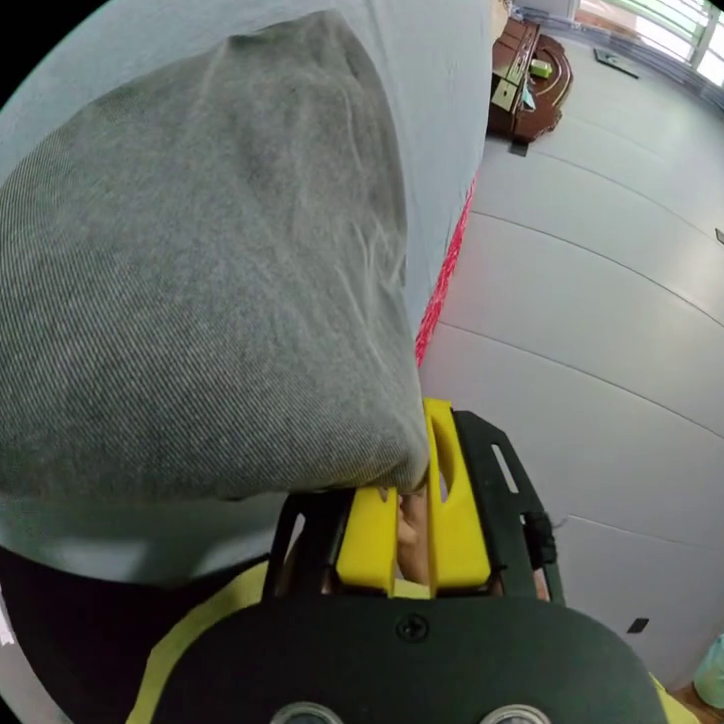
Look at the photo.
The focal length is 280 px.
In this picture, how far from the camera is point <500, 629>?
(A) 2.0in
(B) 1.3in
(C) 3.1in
(B)
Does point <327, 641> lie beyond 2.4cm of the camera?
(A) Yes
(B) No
(A)
